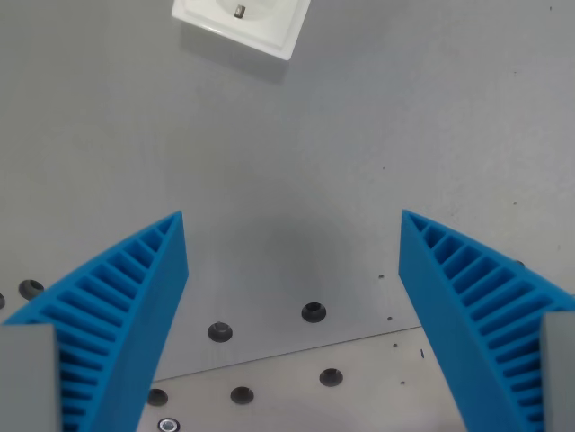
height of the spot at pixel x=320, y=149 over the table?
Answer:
approx. 0.000 meters
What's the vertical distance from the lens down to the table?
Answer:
approx. 0.326 meters
